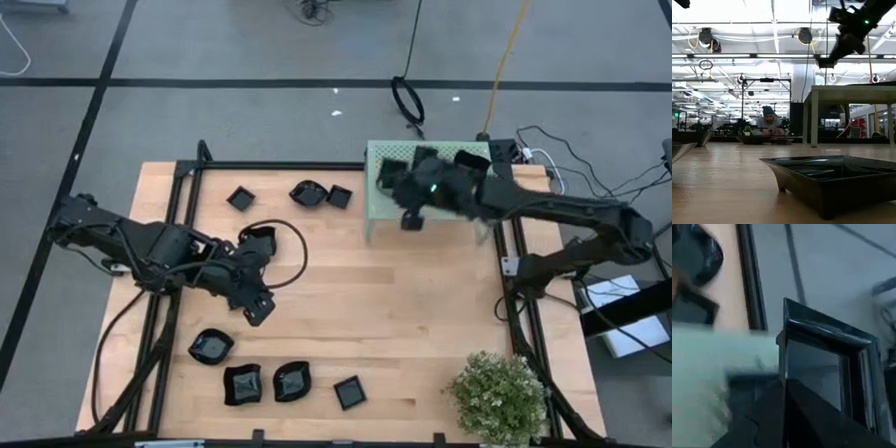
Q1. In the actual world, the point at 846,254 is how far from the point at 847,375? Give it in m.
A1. 2.64 meters

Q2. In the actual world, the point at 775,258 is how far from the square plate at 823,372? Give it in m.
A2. 1.85 meters

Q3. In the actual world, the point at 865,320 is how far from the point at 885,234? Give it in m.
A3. 1.45 meters

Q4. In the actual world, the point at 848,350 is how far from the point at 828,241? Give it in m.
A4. 2.48 meters

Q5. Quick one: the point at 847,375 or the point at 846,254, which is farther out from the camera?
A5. The point at 846,254

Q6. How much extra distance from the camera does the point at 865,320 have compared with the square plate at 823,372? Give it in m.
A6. 2.34 meters

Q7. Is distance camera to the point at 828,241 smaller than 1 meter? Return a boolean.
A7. False

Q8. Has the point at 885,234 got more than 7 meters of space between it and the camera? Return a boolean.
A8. False

